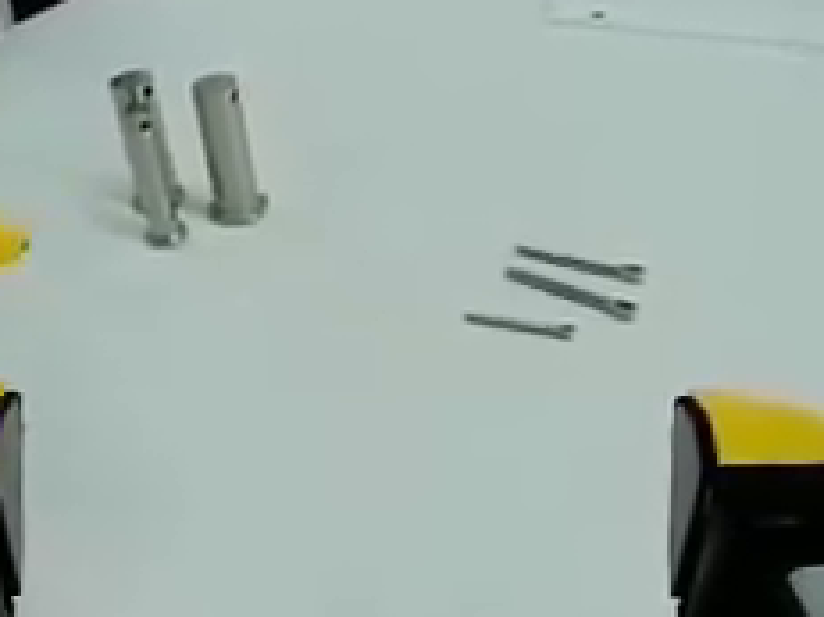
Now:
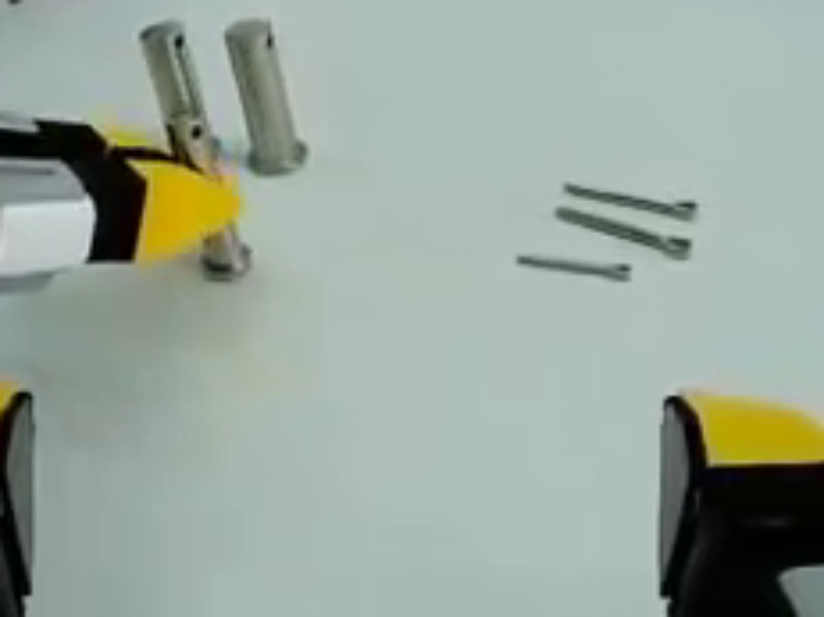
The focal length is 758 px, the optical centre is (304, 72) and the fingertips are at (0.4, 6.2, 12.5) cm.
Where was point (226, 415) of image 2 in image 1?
[186, 452]
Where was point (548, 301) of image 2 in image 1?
[495, 359]
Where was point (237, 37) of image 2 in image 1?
[203, 90]
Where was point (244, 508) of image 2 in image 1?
[196, 535]
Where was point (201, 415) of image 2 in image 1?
[162, 450]
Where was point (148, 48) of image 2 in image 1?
[117, 95]
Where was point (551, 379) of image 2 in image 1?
[493, 431]
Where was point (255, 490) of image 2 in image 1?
[207, 519]
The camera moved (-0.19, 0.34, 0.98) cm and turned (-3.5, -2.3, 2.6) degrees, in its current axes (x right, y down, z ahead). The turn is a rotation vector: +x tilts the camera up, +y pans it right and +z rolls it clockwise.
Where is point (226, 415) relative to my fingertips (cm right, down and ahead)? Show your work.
Same point in image 1: (186, 452)
Lens distortion: too large to triangulate
Depth ≈ 20.7 cm
Right of the camera ≈ -2.3 cm
Down from the camera ≈ 10.1 cm
From the fingertips = (right, down, depth) − fingertips = (-2.3, 10.1, 20.7) − (0.4, 6.2, 12.5) = (-2.7, 3.9, 8.2) cm
Would closing now pinch that exact spot? no
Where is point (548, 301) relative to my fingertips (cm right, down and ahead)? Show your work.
Same point in image 1: (495, 359)
Lens distortion: too large to triangulate
Depth ≈ 22.6 cm
Right of the camera ≈ 7.8 cm
Down from the camera ≈ 7.3 cm
From the fingertips = (right, down, depth) − fingertips = (7.8, 7.3, 22.6) − (0.4, 6.2, 12.5) = (7.4, 1.1, 10.1) cm
Would closing now pinch that exact spot? no
